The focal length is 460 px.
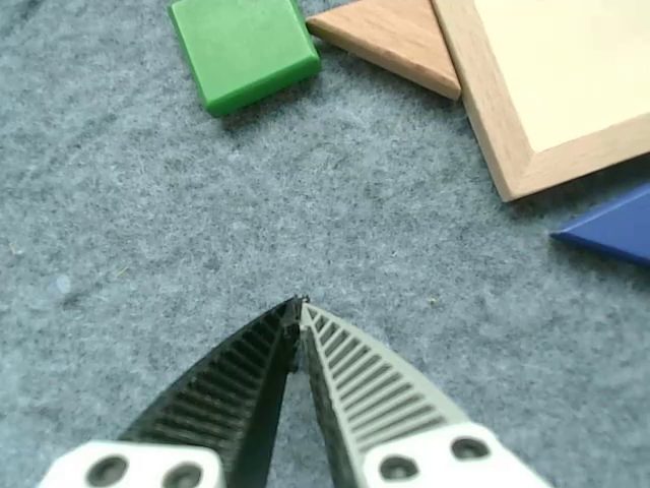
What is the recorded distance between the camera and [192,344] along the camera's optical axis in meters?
0.14

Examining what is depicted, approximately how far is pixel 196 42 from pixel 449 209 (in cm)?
8.7

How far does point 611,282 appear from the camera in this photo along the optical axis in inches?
4.94

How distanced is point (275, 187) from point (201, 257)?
0.03 metres

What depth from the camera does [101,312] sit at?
141mm

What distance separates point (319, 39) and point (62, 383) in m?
0.13

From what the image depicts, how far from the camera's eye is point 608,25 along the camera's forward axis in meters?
0.13

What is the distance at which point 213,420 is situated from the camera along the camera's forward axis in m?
0.09

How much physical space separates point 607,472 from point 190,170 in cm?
14.5

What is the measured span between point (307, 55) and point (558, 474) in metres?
0.13

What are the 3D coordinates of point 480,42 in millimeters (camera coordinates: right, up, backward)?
(42, 55, -125)

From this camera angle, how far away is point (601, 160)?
4.67 inches

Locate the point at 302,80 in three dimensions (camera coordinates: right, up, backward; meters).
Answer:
(-0.007, 0.049, -0.138)

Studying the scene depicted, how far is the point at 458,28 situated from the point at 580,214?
0.199ft

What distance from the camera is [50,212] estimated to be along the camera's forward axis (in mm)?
145

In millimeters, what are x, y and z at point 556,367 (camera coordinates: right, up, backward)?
(63, -34, -126)

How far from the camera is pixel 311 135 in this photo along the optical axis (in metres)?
0.14

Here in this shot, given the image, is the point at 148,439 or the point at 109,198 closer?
the point at 148,439

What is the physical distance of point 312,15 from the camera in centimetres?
13.9

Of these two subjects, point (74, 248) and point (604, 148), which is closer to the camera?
point (604, 148)

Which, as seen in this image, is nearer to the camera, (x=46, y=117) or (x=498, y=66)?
(x=498, y=66)

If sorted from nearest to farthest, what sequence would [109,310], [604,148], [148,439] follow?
1. [148,439]
2. [604,148]
3. [109,310]

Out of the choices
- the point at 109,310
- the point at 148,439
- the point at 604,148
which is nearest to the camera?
the point at 148,439
